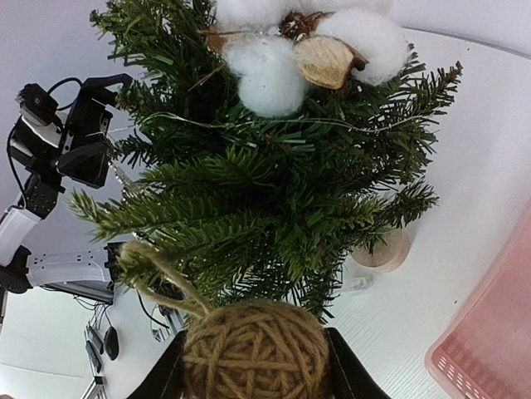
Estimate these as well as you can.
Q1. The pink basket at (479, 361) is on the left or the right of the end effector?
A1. Right

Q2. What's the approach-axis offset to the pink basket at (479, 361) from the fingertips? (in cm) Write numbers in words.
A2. Five centimetres

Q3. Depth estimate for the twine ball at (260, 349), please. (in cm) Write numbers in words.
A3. Seven centimetres

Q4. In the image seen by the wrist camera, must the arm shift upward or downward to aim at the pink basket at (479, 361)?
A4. Down

